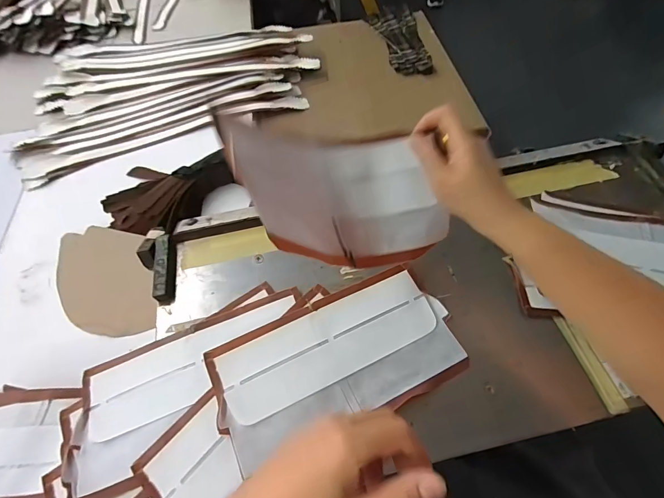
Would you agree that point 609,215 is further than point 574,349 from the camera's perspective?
Yes

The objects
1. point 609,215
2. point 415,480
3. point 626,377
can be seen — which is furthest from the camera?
point 609,215

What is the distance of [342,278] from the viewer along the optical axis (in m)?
0.41

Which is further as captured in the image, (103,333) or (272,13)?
(272,13)

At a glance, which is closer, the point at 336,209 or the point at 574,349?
the point at 336,209

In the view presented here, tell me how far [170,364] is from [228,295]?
3.53 inches

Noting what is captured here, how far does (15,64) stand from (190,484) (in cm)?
115.2

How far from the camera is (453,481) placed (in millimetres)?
394

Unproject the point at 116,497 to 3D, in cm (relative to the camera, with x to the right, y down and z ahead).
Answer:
(-18.0, 20.7, 30.3)

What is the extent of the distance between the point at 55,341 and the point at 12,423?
0.15m

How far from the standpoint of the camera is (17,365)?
49.6 cm

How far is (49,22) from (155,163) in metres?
0.59

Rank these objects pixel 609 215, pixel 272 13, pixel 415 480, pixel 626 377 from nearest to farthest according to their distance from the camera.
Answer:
1. pixel 415 480
2. pixel 626 377
3. pixel 609 215
4. pixel 272 13

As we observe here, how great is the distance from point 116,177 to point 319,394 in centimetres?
59.3

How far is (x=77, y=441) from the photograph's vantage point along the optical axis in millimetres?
331

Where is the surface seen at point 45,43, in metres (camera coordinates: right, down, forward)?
(-0.740, -0.532, 0.929)

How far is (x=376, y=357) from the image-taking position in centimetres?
35.2

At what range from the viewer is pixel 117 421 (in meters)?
0.34

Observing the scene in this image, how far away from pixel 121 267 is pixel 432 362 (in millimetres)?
492

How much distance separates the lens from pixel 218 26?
0.94 meters

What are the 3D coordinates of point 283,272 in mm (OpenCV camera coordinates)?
(-54, 26, 406)

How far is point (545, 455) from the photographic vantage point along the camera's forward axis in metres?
0.46

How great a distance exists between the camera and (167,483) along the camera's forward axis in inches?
11.90
